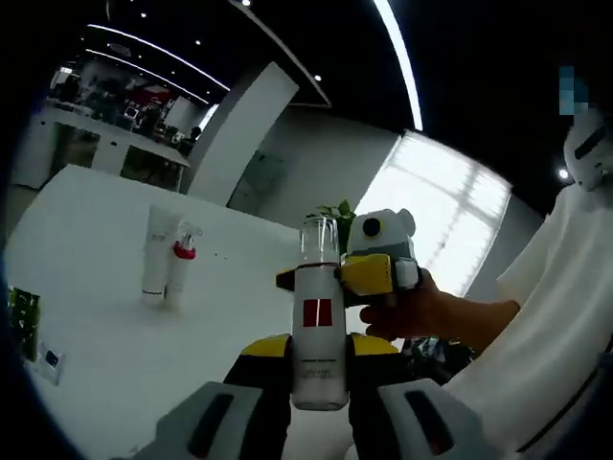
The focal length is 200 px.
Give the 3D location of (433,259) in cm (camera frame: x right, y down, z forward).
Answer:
(134.9, 18.2, 204.0)

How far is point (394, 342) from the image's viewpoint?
667 mm

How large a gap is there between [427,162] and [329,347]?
2764 millimetres

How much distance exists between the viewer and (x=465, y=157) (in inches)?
75.82

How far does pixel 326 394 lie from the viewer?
0.076 metres

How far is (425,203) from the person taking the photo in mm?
2156

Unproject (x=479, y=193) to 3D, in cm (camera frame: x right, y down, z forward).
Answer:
(200.2, -61.4, 182.0)

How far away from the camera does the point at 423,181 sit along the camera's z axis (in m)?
2.189

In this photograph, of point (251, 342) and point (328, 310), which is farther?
point (251, 342)

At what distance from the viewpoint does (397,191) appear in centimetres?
233.7

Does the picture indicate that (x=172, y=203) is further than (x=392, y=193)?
No

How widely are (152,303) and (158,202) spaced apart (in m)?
0.555

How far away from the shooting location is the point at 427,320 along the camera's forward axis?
0.220 meters

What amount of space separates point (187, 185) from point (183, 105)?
484.5 centimetres

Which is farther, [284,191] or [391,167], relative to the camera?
[284,191]

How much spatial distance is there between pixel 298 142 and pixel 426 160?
81.75 inches

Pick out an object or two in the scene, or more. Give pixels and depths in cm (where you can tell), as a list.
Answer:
- white tube (155,255): 24.4 cm
- white table (105,335)
- white bottle (319,335): 9.3 cm
- red-collared spray bottle (180,264): 28.0 cm

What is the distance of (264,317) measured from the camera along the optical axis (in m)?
0.455
